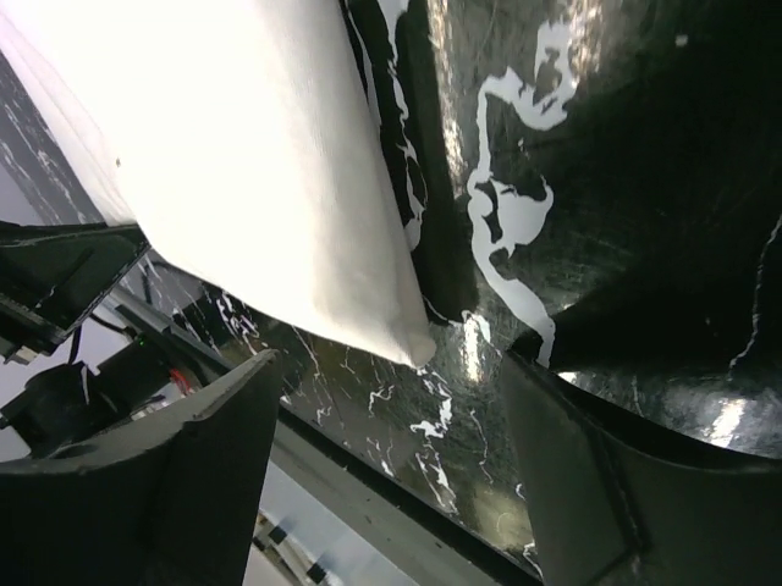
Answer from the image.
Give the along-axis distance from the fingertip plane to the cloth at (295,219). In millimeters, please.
About 36 mm along the axis.

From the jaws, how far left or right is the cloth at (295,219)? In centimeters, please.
From here, 3.0 cm to the left.

